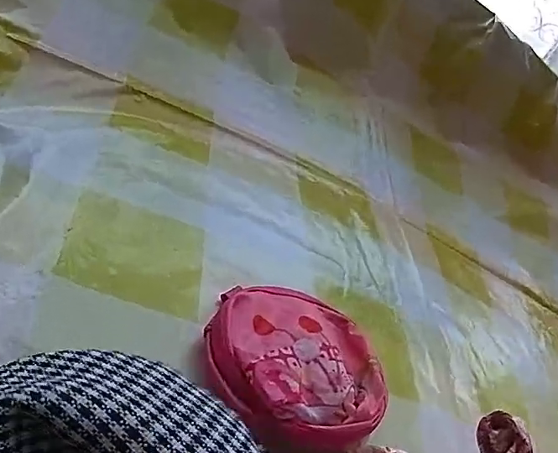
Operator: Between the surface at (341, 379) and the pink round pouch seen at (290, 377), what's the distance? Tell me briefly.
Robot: Straight-line distance, the surface at (341, 379) to the pink round pouch seen at (290, 377): 1.8cm.
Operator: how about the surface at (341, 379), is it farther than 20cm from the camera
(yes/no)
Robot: No
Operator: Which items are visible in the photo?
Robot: A pouch, a tablecloth, a patterned fabric item and a small dark reddish object.
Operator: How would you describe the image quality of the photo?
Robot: Somewhat soft, with glare on the shiny surface.
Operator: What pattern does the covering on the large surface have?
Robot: It has a checked pattern of green, pale green and whitish squares.
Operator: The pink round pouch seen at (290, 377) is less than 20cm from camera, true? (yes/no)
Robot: Yes
